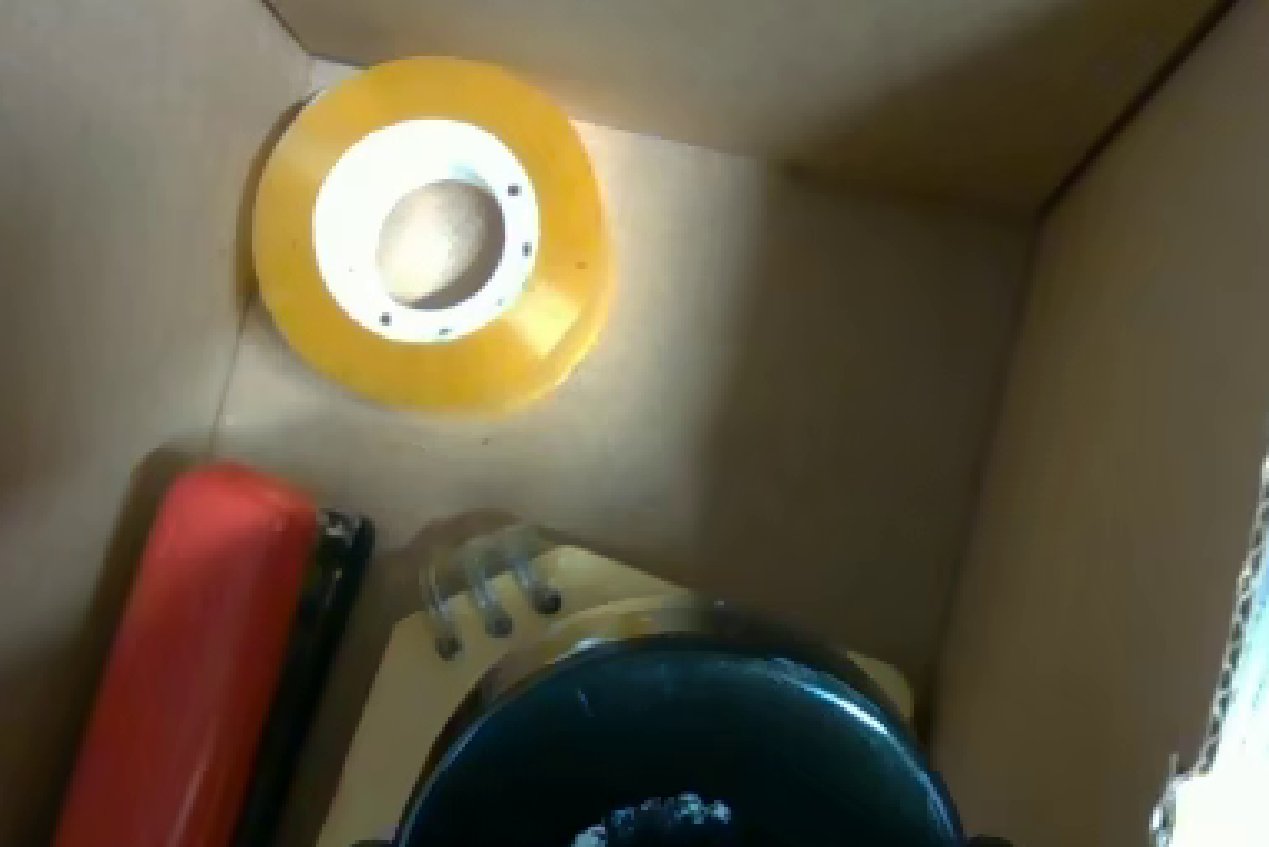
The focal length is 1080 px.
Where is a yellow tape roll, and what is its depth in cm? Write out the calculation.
Pixel: (430, 121)
Endpoints: (254, 234), (606, 234)
Apparent size = 606 - 254 = 352 px
Actual size: about 5.4 cm
Distance from the camera = focal length * actual size / apparent size = 1080 * 5.4 / 352 = 16.6 cm
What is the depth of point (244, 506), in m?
0.150
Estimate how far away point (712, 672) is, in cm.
8.6
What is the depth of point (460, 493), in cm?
18.0
